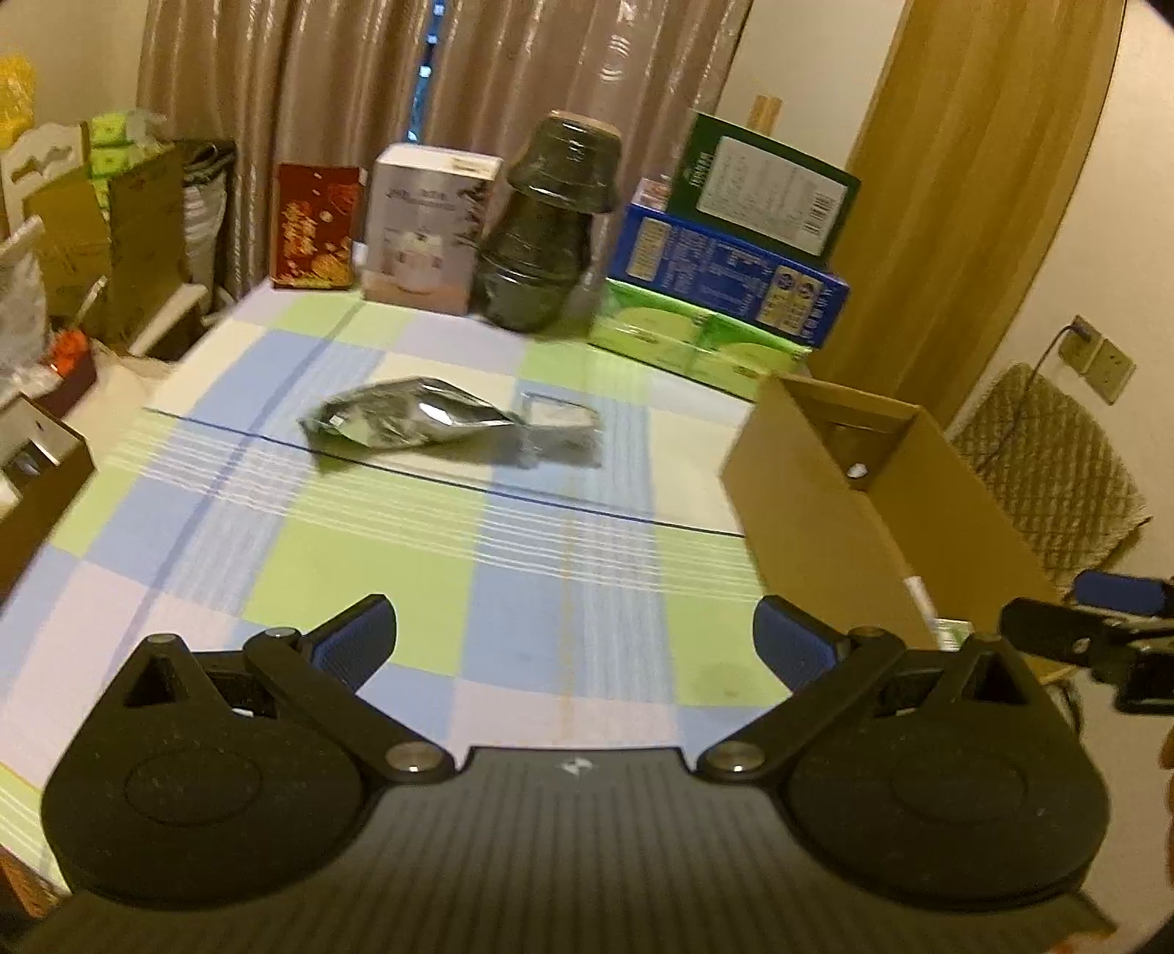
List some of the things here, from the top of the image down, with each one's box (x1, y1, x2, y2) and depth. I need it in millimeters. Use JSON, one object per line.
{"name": "black plastic-wrapped object", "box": [474, 112, 621, 332], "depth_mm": 579}
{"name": "green box", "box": [666, 114, 860, 265], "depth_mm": 518}
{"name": "red box", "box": [270, 164, 362, 289], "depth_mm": 528}
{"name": "white plastic bag", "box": [184, 172, 227, 292], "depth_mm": 1110}
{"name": "blue box", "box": [609, 185, 849, 347], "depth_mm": 582}
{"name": "green box", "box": [588, 280, 811, 400], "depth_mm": 638}
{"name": "open cardboard box", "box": [722, 376, 1059, 649], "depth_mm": 352}
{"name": "silver foil bag", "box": [300, 378, 521, 450], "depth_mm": 433}

